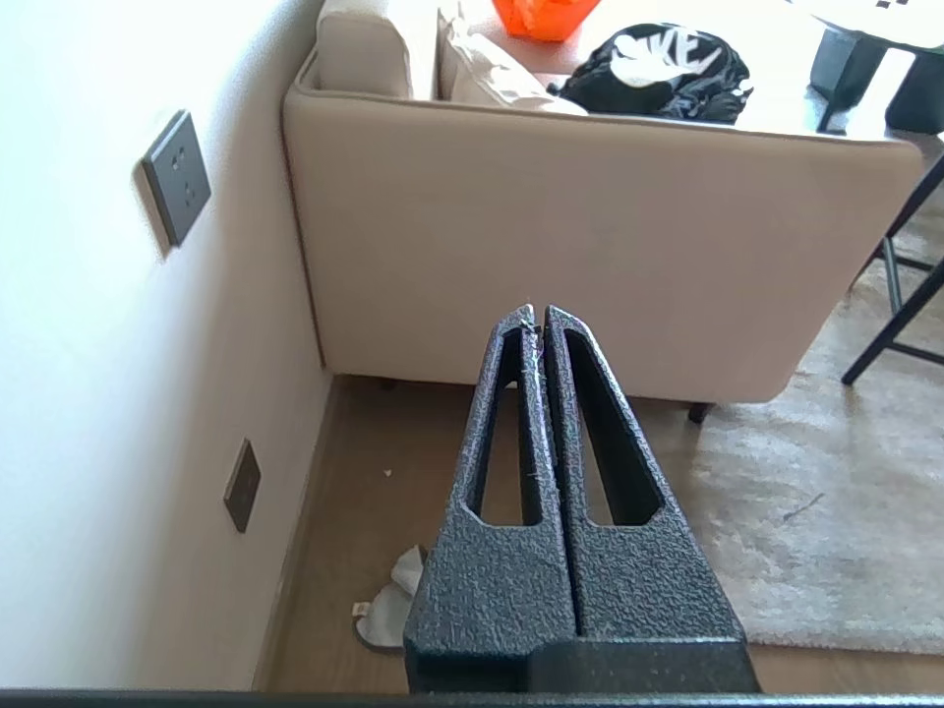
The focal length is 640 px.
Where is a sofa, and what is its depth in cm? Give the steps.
Location: (583, 246)
Opposite edges: (295, 203), (839, 294)
Span in pixels = √((839 − 295)² + (294 − 203)²) = 552 px
True span ≈ 83.3 cm
Depth = focal length × true span / span in pixels = 640 × 83.3 / 552 = 96.6 cm
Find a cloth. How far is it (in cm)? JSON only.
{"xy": [392, 603], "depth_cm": 101.7}
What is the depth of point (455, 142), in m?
0.824
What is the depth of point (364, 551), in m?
1.120
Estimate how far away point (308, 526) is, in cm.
109.6
